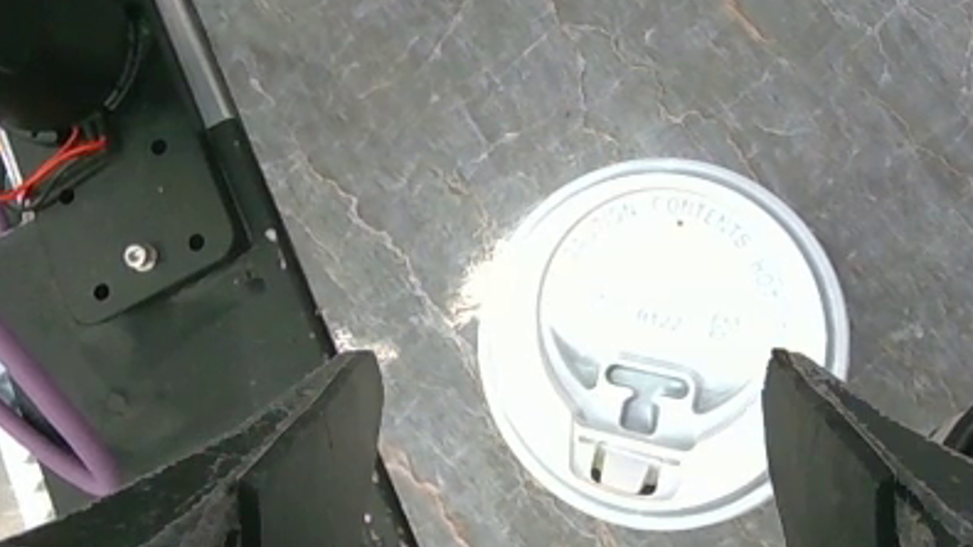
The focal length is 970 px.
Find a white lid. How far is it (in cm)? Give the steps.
Pixel: (656, 277)
Edges: (562, 496), (753, 182)
Size in pixels = √((753 - 562)² + (496 - 182)²) = 368 px
True size ≈ 8.7 cm
Depth = focal length · true size / size in pixels = 970 · 8.7 / 368 = 22.9 cm
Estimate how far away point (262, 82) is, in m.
0.363
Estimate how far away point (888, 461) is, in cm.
9.9
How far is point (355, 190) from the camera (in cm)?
35.1
